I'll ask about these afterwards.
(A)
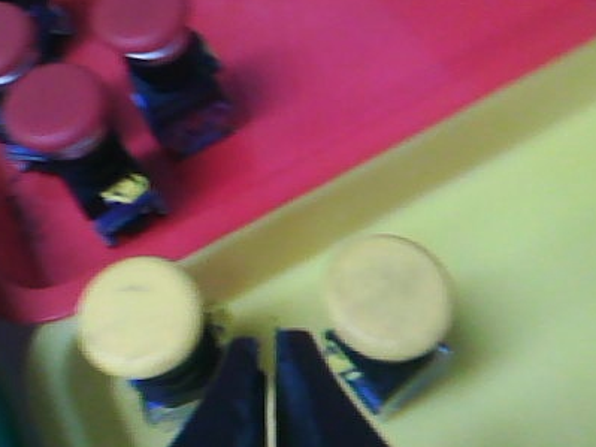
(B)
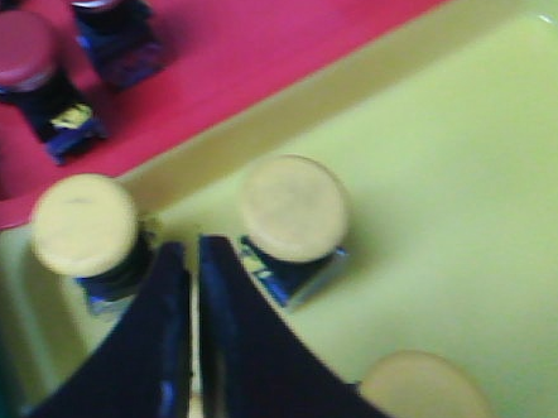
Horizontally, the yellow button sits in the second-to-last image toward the left.
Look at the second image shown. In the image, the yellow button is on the left.
